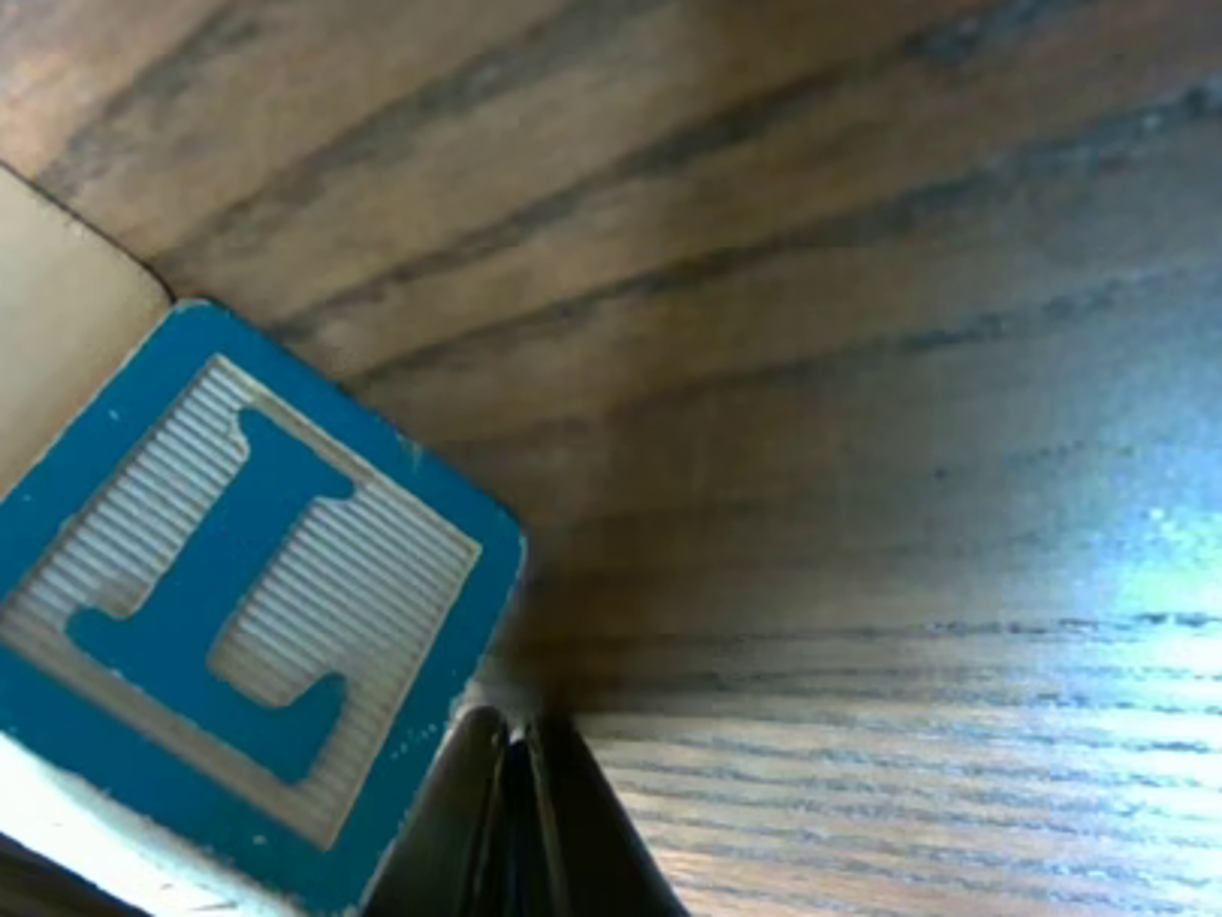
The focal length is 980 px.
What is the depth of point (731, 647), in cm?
7.1
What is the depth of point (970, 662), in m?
0.063
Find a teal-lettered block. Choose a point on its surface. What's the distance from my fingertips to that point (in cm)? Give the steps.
Where the fingertips would meet: at (508, 759), depth ~ 9.5 cm
Teal-lettered block: at (194, 556), depth ~ 5.9 cm
Ahead = object depth - fingertip depth = 5.9 - 9.5 = -3.6 cm
Right of the fingertips ~ -1.9 cm
Down from the fingertips ~ -2.5 cm
Straight-line distance = sqrt(ahead**2 + right**2 + down**2) = sqrt((-3.6)**2 + (-1.9)**2 + (-2.5)**2) = 4.8 cm
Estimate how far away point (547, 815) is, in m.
0.070
